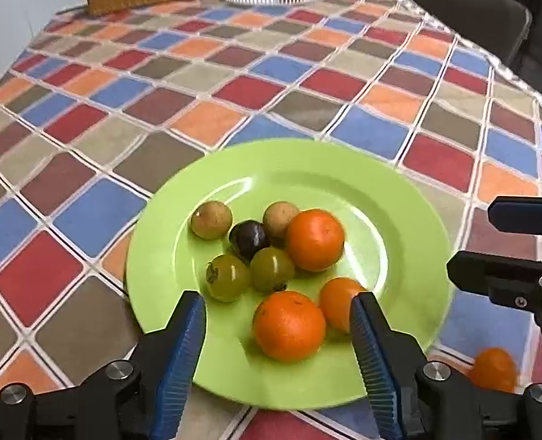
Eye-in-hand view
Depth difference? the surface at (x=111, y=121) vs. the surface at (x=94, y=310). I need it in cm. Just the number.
15.2
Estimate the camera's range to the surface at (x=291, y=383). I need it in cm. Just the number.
18.6
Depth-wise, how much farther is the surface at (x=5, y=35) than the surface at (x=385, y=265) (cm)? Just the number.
93.4
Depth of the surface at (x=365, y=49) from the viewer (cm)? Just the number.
51.1
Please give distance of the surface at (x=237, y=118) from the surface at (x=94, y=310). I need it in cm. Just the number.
23.9
